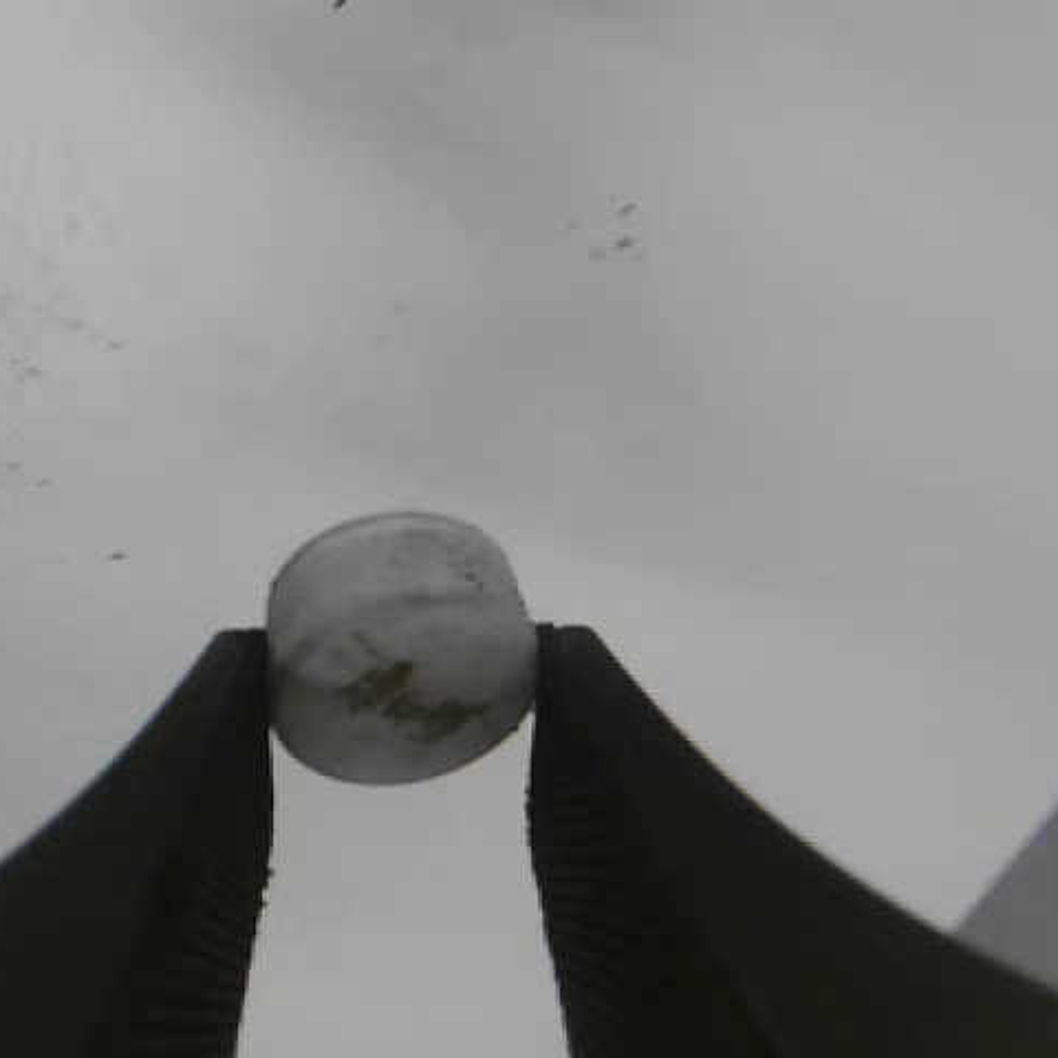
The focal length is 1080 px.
The width of the cap is 0.028 m.
The z-distance from the camera to the cap is 0.112 m.
